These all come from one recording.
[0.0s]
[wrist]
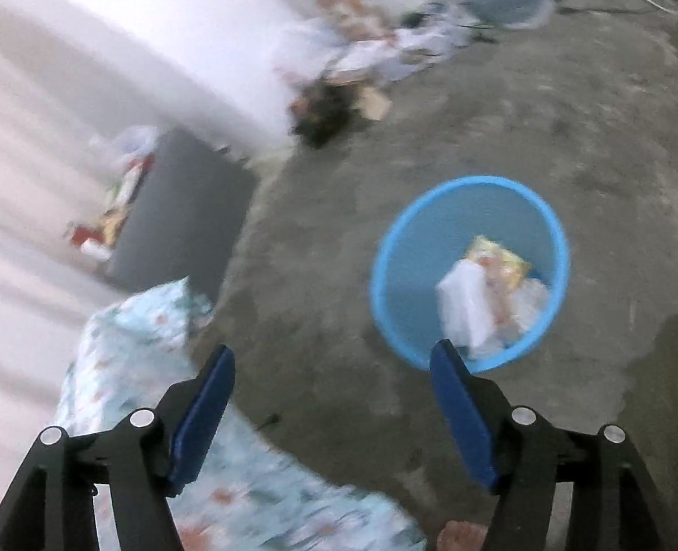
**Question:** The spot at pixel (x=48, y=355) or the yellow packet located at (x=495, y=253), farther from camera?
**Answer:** spot at pixel (x=48, y=355)

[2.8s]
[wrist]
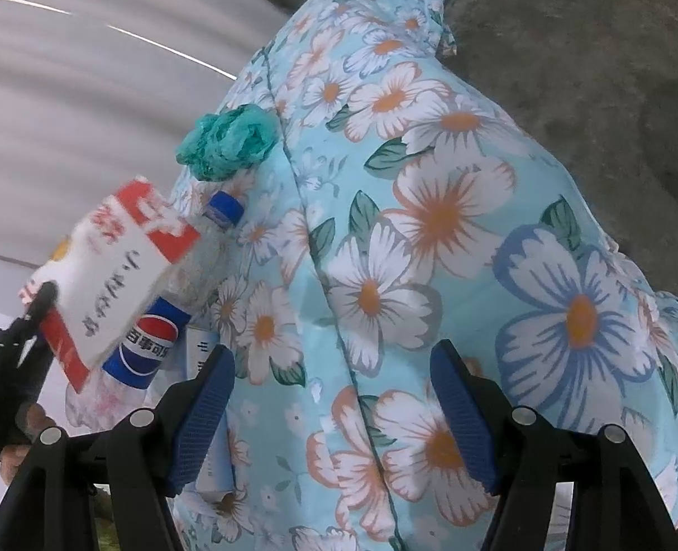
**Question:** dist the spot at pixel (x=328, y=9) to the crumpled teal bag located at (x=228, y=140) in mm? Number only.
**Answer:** 196

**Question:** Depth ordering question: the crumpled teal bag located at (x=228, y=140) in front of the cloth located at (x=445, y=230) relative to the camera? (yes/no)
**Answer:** No

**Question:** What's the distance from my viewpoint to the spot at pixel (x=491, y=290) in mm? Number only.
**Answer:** 121

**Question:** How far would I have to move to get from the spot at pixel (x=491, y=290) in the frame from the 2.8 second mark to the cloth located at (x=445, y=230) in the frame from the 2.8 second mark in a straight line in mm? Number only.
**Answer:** 34

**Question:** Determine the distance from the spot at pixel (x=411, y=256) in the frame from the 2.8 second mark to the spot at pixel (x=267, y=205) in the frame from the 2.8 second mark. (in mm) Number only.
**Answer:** 138

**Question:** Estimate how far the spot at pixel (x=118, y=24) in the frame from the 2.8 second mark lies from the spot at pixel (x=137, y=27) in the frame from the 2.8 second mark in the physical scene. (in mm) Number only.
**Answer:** 67

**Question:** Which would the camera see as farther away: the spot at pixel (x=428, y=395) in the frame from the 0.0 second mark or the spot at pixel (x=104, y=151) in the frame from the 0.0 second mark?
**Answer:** spot at pixel (x=104, y=151) in the frame from the 0.0 second mark

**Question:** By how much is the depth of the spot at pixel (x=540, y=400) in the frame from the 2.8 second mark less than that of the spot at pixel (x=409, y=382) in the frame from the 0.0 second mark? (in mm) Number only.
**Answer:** 508

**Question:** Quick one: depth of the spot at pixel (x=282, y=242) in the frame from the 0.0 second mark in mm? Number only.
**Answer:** 1024

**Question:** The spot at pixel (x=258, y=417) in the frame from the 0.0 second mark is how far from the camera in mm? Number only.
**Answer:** 821

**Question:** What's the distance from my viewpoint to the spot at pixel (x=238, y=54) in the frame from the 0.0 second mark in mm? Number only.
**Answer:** 1005

